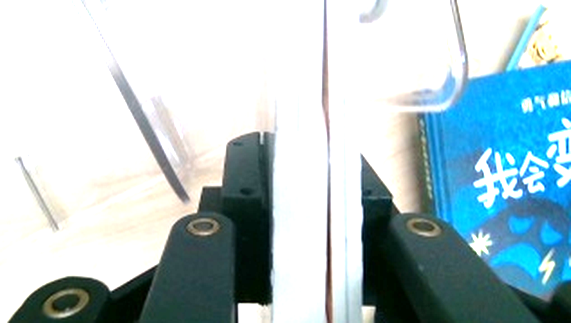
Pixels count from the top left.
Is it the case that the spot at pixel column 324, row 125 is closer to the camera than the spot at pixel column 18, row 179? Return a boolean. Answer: true
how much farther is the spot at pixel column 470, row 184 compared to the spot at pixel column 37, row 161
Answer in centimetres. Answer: about 3.6 centimetres
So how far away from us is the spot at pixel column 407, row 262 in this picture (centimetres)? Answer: about 7.0 centimetres
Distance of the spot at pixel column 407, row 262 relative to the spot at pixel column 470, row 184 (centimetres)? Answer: about 19.5 centimetres
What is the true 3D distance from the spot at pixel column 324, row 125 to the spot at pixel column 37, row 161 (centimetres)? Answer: about 19.9 centimetres
